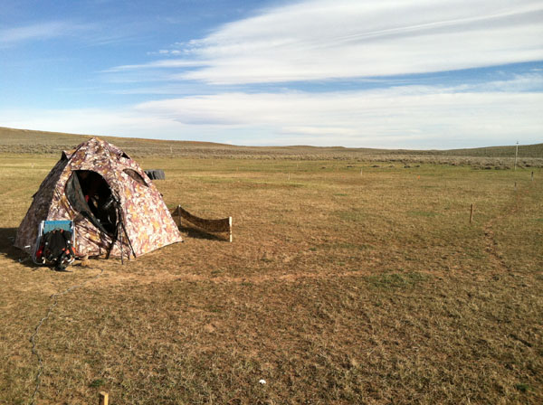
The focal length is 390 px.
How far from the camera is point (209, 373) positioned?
5.81 meters

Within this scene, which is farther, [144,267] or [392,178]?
[392,178]

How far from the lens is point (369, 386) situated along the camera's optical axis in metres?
5.56

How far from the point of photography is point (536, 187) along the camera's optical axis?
32.2m

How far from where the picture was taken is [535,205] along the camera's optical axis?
22516 millimetres

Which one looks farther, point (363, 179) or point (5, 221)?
point (363, 179)

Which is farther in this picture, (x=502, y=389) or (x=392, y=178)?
(x=392, y=178)

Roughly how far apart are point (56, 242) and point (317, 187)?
22.7 meters

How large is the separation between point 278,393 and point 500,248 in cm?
1106

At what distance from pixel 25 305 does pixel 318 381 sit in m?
6.39

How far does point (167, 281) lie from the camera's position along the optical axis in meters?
9.84

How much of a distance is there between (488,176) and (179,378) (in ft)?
149

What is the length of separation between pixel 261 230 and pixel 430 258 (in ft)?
21.4

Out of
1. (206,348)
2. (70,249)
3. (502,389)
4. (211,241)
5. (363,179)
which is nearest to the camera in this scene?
(502,389)

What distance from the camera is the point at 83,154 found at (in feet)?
40.4

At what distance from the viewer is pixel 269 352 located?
645 cm

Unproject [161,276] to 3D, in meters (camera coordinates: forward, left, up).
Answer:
(10.24, 2.90, -1.94)

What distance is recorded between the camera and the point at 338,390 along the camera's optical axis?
5457mm

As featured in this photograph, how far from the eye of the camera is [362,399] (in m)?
5.29

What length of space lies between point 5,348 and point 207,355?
10.9ft

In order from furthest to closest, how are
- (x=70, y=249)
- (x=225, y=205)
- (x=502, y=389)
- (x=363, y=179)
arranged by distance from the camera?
(x=363, y=179) > (x=225, y=205) > (x=70, y=249) > (x=502, y=389)

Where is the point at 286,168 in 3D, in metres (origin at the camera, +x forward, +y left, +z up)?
(55.16, -2.12, 4.82)

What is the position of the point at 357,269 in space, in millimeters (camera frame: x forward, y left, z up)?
(10891, -2397, -1890)
